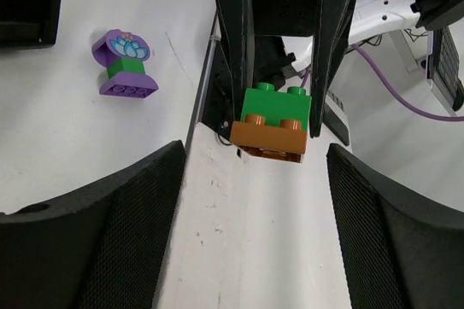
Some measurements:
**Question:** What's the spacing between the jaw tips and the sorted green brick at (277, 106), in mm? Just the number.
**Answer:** 22

